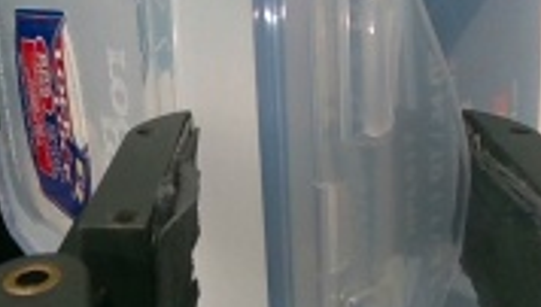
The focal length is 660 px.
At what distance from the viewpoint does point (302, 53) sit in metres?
0.09

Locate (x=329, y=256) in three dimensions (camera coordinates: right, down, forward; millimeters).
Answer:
(8, 14, 92)

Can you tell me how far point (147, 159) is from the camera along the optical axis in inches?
3.46

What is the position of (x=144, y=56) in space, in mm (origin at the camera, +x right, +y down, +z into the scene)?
(-27, -21, 139)

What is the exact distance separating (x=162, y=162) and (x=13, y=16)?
6.08 inches

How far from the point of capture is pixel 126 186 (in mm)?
81

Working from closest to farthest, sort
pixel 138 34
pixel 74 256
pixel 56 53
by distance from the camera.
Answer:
pixel 74 256 < pixel 138 34 < pixel 56 53

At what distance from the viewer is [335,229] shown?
91 millimetres

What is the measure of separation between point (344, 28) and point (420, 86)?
0.02 metres

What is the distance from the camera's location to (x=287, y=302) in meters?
0.09

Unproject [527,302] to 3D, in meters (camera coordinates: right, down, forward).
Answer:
(0.032, 0.018, 0.082)

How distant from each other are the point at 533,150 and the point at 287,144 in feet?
0.11

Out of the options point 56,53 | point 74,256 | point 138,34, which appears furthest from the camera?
point 56,53

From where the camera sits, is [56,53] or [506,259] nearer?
[506,259]

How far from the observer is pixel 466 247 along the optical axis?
107 millimetres

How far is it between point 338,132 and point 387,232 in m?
0.02

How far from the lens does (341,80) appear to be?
0.09 m

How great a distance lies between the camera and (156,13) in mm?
126

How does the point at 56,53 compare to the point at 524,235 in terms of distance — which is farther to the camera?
the point at 56,53

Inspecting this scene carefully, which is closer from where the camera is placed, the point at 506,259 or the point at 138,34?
the point at 506,259

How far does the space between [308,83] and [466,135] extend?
0.105 ft

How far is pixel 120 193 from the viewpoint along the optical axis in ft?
0.26

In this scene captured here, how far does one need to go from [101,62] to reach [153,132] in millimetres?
79
